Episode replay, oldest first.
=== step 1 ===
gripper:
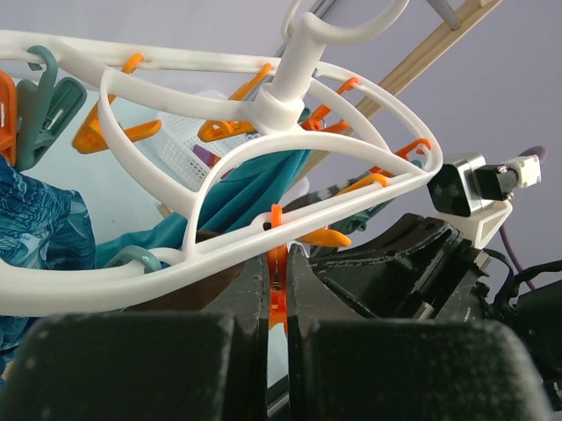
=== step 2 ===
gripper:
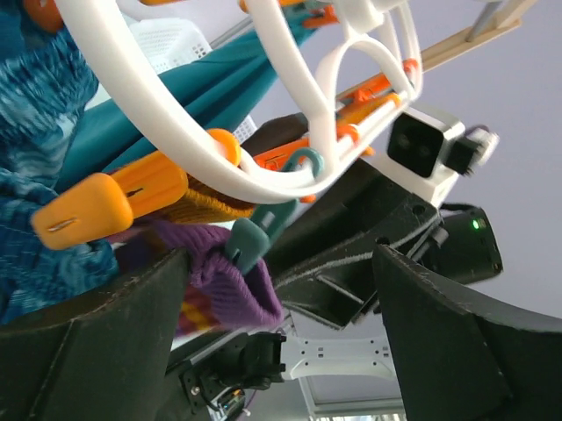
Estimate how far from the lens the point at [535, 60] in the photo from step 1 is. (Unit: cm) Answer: ~61.7 cm
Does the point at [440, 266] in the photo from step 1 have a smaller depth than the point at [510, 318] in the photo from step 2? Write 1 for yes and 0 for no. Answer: 0
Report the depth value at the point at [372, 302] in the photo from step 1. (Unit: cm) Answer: ~21.8 cm
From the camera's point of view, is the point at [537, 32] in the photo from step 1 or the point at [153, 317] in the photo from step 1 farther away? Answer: the point at [537, 32] in the photo from step 1
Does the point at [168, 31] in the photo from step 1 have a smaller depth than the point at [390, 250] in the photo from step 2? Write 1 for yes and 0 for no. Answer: 0
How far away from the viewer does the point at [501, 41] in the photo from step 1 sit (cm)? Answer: ~63.6 cm
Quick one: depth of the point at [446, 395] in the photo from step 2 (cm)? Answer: ~8.4 cm
